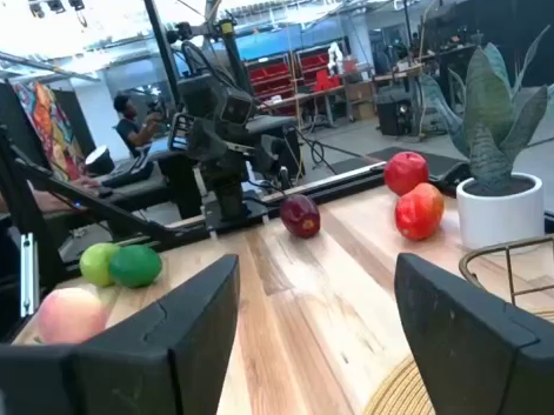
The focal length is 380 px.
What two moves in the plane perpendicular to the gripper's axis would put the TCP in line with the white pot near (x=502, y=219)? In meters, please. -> The sideways and vertical offset from the gripper's axis to the white pot near (x=502, y=219) is 0.242 m to the right and 0.115 m down.
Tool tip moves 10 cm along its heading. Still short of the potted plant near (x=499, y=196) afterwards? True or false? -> true
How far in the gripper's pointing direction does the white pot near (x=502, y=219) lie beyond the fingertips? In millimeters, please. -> The white pot near (x=502, y=219) is 312 mm ahead.
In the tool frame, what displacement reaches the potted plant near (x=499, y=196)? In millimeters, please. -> Shift 235 mm to the right, 89 mm down and 316 mm forward.
